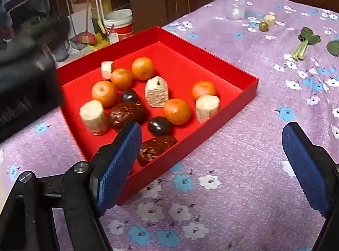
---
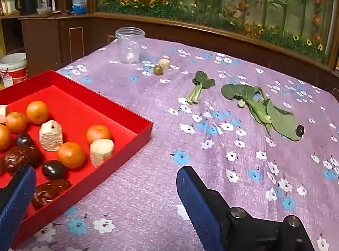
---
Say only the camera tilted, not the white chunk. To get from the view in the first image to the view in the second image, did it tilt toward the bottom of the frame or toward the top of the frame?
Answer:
toward the top of the frame
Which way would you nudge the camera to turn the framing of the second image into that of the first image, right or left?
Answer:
left
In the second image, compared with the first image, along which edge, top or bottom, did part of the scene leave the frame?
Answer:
bottom
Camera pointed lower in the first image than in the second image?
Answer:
yes
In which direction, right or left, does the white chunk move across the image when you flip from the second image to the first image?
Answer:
right
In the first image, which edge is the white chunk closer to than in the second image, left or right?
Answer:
right
